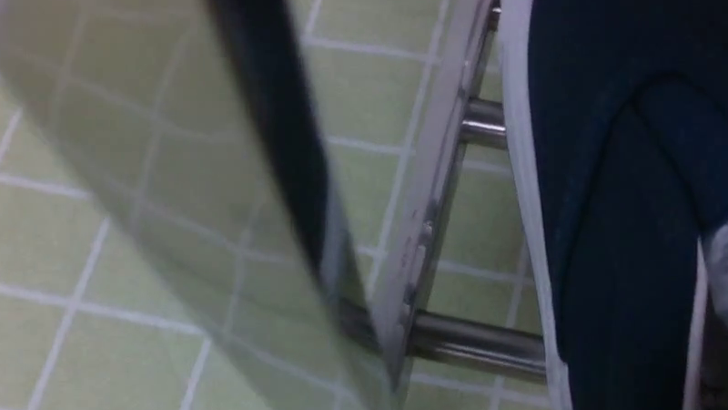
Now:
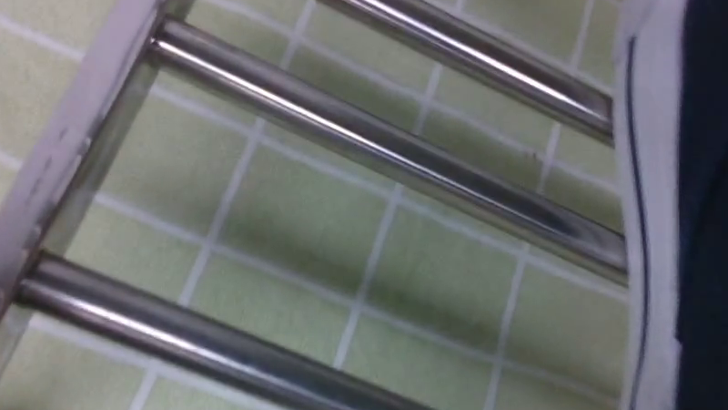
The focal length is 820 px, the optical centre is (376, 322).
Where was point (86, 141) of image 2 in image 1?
[427, 223]
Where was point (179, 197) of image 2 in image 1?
[488, 244]
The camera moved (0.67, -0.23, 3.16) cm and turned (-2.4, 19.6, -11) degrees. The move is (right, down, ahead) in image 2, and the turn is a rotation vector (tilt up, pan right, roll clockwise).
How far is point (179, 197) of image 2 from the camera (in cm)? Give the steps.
Match in image 1: (488, 244)
Lens distortion: small
Corrected for the turn = (488, 244) rotated by (2.4, -19.6, 11) degrees = (223, 204)
Disparity in x = 223 − 179 = 44 px
Pixels from centre = 223 − 376 = -153 px
Depth = (focal length × move right − pixels from centre × move ahead) / disparity = (820 × 0.67 − (-153) × 3.16) / 44 = (549.4 − (-483.48)) / 44 = 1032.88 / 44 = 23.5 cm
